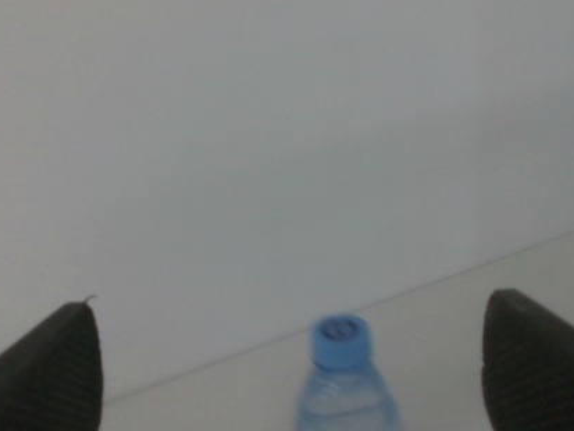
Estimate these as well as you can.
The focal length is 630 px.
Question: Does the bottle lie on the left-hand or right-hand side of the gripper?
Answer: Right.

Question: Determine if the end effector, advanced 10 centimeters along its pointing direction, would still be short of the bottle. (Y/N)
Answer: Y.

